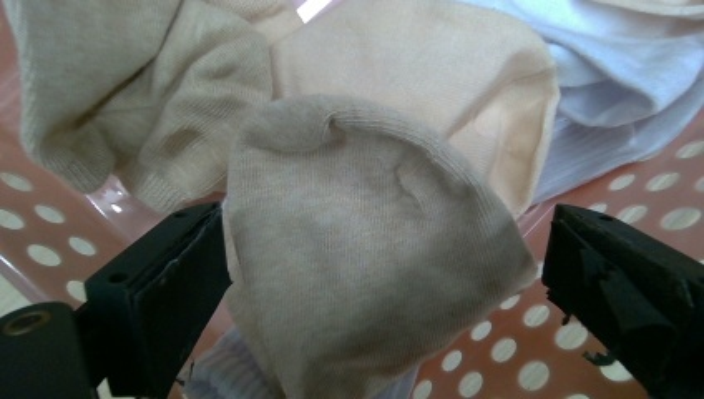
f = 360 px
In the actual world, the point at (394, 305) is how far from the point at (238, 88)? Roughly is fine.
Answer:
8 centimetres
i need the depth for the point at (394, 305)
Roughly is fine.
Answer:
9 centimetres
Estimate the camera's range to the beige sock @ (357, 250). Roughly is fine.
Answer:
9 centimetres
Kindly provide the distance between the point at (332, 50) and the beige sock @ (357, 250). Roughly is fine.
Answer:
7 centimetres
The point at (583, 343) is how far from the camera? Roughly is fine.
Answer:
9 centimetres
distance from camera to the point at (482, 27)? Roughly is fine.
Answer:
11 centimetres
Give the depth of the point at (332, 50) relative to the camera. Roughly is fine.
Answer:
12 centimetres
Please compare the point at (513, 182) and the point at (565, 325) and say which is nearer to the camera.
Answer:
the point at (565, 325)
